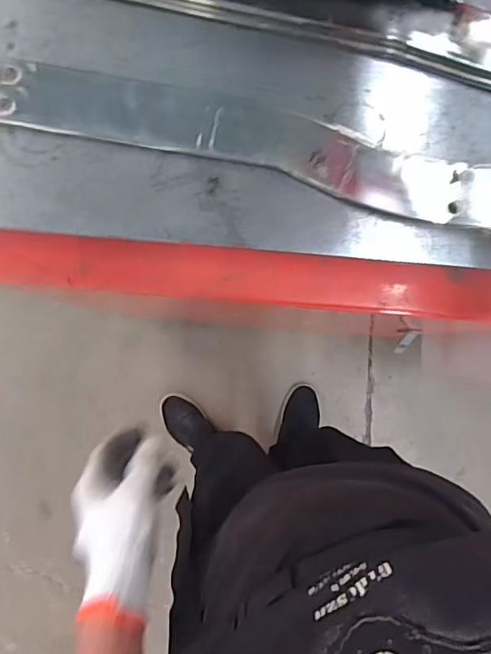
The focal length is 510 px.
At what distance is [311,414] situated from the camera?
1317mm

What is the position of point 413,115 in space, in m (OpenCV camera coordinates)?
(0.160, -0.201, 0.465)

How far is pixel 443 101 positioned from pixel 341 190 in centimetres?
13.3

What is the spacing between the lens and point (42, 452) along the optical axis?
1279 millimetres

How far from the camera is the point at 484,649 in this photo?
220mm

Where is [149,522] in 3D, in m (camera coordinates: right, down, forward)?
(-0.079, 0.163, 0.435)

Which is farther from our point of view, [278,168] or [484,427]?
[484,427]

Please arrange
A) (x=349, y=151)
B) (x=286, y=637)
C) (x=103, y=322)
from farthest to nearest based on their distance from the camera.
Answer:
(x=103, y=322)
(x=349, y=151)
(x=286, y=637)

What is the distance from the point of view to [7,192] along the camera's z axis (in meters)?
0.460

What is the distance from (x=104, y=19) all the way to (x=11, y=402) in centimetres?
105.8

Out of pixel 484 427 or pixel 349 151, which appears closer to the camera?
pixel 349 151

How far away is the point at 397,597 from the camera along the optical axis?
10.54 inches

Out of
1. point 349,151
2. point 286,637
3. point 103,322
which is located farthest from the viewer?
point 103,322

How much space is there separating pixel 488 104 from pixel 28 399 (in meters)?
1.190

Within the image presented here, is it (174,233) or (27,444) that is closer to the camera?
(174,233)

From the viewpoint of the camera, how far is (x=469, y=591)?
0.831 feet

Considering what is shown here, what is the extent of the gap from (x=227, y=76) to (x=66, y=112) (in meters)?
0.147

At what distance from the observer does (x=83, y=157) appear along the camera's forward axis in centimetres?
46.1

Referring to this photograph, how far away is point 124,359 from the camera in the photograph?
1.293 metres

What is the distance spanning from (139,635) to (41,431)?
96.2 cm

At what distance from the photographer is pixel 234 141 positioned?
45.5cm

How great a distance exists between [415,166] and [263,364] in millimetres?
923

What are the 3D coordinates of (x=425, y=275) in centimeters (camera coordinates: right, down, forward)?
(19.4, -5.6, 53.1)
